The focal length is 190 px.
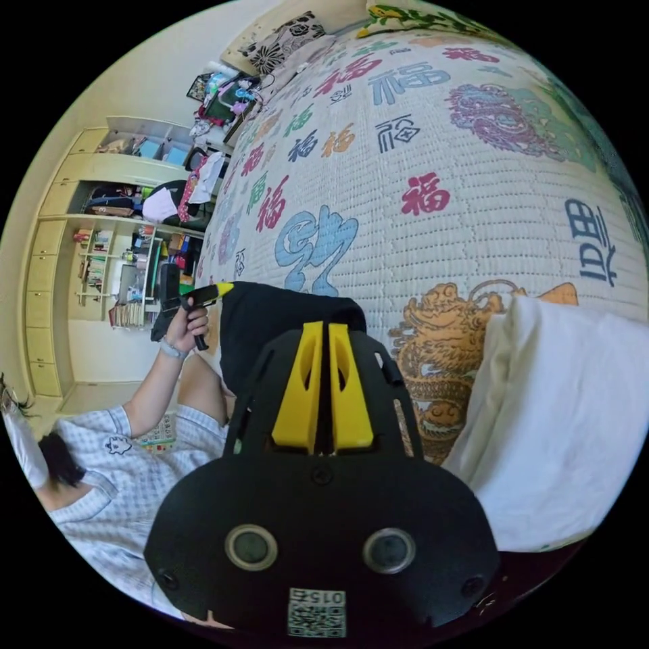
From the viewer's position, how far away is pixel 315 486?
0.137 ft

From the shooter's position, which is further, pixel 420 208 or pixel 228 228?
pixel 228 228

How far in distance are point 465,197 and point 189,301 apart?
427 millimetres

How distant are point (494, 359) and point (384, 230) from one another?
5.30 inches

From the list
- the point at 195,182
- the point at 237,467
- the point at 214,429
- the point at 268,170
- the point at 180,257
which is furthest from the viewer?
the point at 180,257

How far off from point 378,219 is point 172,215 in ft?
5.755

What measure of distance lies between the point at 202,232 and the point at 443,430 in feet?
8.437

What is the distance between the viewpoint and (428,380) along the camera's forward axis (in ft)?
0.412

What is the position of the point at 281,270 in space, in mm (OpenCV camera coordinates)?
(-63, -83, 257)

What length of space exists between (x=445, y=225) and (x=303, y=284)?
16.1cm

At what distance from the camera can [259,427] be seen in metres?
0.061

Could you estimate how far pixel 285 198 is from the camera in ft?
0.852

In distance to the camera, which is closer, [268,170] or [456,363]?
[456,363]

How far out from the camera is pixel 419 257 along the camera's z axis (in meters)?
0.132

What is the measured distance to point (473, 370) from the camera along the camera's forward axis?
0.347 ft

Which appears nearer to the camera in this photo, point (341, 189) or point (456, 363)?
point (456, 363)

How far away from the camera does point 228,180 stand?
0.602m

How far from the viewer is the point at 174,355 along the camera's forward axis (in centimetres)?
34.3

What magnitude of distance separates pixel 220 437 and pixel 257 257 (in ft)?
1.572

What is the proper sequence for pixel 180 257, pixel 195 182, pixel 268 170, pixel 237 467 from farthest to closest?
pixel 180 257 > pixel 195 182 > pixel 268 170 > pixel 237 467

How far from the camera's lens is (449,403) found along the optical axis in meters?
0.115

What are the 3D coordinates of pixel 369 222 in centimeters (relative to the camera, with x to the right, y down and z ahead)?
(4.2, -10.3, 16.3)

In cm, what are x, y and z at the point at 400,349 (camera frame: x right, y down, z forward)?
(5.9, 1.5, 14.3)
